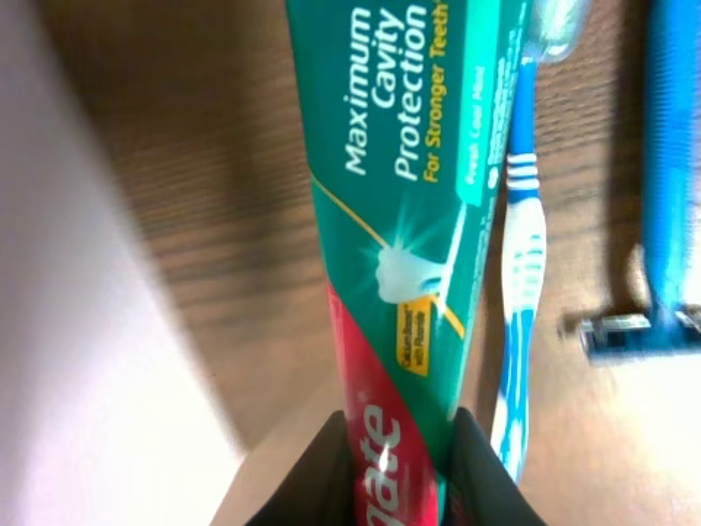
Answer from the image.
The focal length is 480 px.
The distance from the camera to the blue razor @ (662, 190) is 5 in.
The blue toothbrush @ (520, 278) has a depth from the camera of 6 in.
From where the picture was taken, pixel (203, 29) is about 6 in away.
